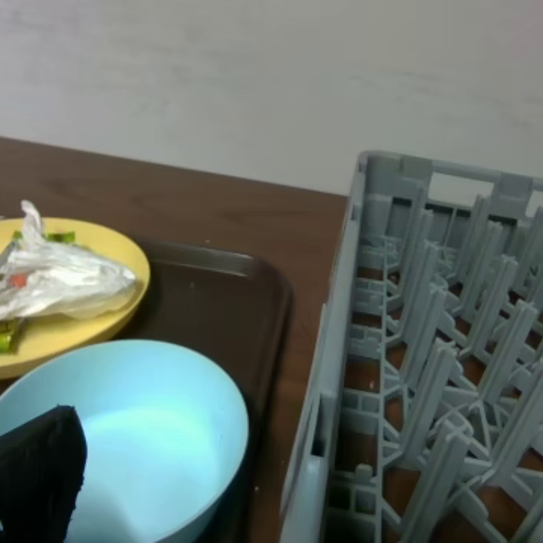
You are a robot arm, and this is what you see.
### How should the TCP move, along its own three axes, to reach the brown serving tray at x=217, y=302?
8.0 cm left / 11.5 cm down / 27.3 cm forward

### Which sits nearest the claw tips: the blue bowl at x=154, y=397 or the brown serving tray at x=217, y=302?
the blue bowl

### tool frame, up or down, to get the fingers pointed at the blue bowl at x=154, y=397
down

